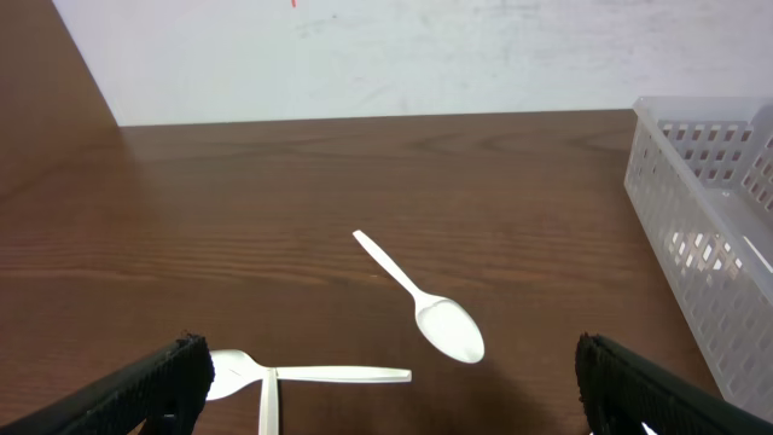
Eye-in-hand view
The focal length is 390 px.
With respect to the gripper tips, the lateral displacement of the spoon located at (449,330) is 4.4cm right.
To be level with the spoon located at (449,330), the gripper must still advance 14.5cm.
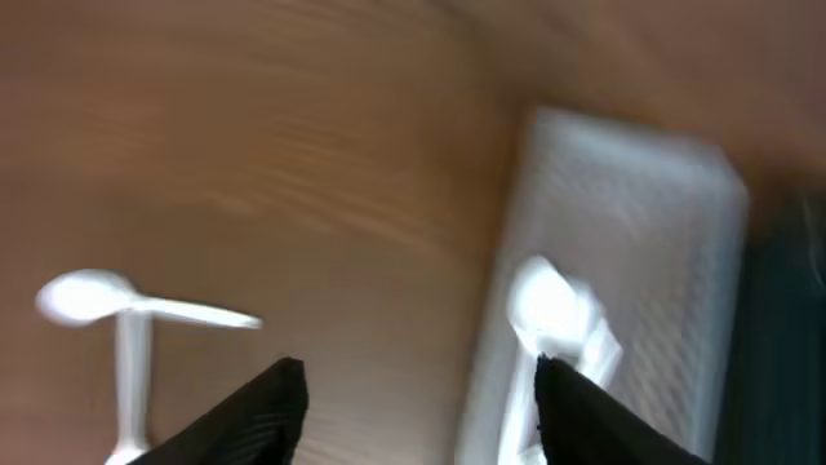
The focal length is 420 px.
With respect to the gripper tips, the lateral displacement of the white spoon located at (90,295) is 26.2cm left.
To be level with the white spoon located at (90,295), the gripper must still advance 20.7cm.
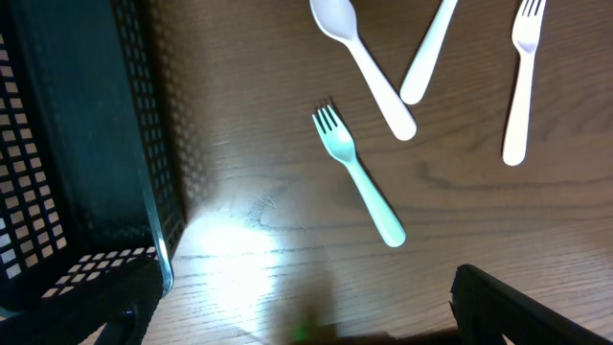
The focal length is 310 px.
With respect to the gripper tips, the lateral displacement of the fork located at (335,134) is 2.8cm right.
To be level with the fork located at (335,134), the gripper must still advance 20.4cm.
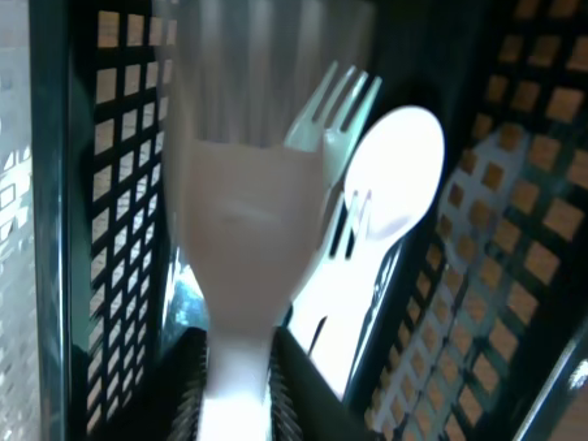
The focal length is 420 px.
With respect to the gripper tips, the lateral displacement of the white plastic utensil located at (393,172) is 5.9cm right.
To be level with the white plastic utensil located at (393,172), the gripper must still advance 7.8cm.
